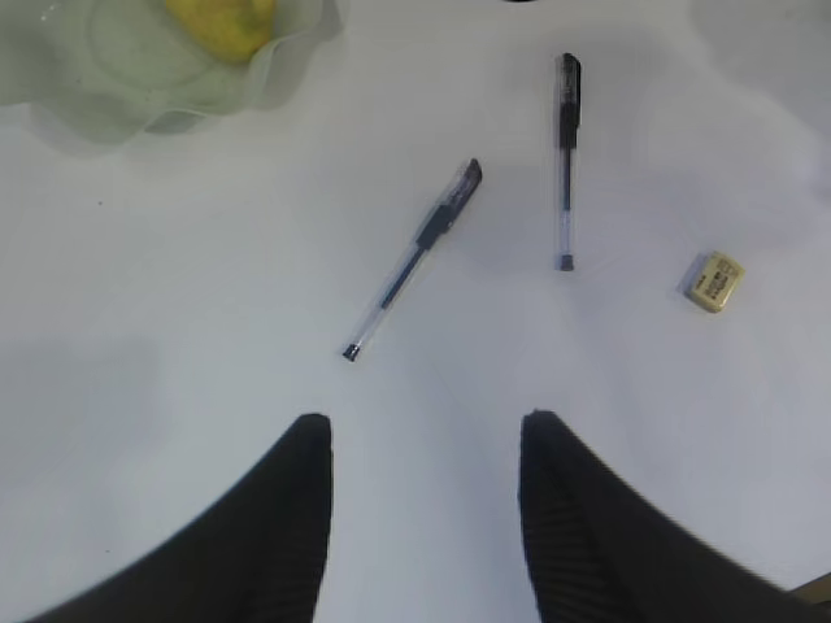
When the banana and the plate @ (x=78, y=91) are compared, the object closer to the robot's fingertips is the banana.
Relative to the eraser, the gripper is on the left.
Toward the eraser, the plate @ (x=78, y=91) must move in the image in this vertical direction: down.
